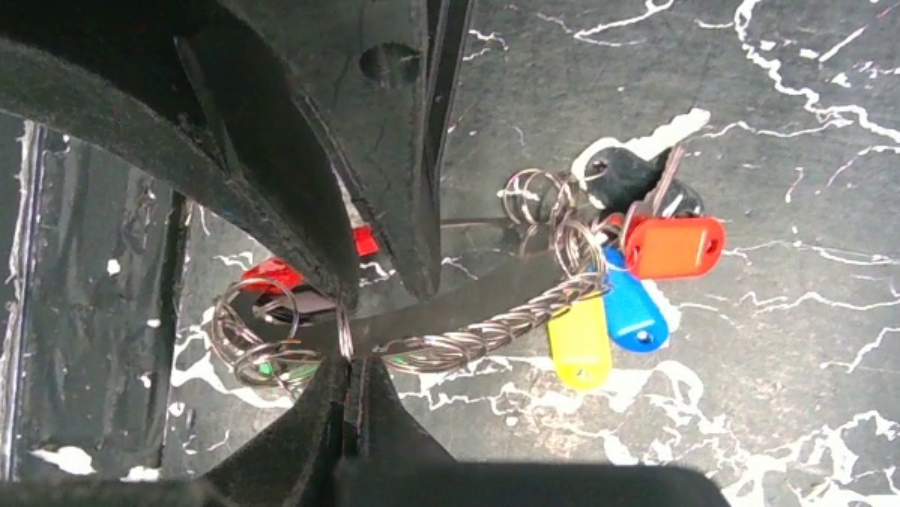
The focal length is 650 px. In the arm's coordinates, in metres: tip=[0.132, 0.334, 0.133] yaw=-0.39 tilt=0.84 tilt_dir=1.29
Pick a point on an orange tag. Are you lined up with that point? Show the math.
Orange tag: pixel (673, 247)
Where the gripper would land if it went straight down: (399, 323)
Error right in the picture ≈ 0.100 m
Error up in the picture ≈ 0.029 m
Picture right, in the arm's axes = (cos(yaw), sin(yaw)) = (cos(-0.39), sin(-0.39)) = (0.925, -0.380)
Picture up, in the arm's axes = (-sin(yaw), cos(yaw)) = (0.380, 0.925)
Move = error right × picture right + error up × picture up = 0.100 × (0.925, -0.380) + 0.029 × (0.380, 0.925) = (0.104, -0.011) m
Goal = tip + move = (0.132, 0.334) + (0.104, -0.011) = (0.236, 0.323) m
Distance to move = √(0.104² + (-0.011)²) = 0.105 m
Lined up (within 0.02 m)? 0.105 ≥ 0.02, so no
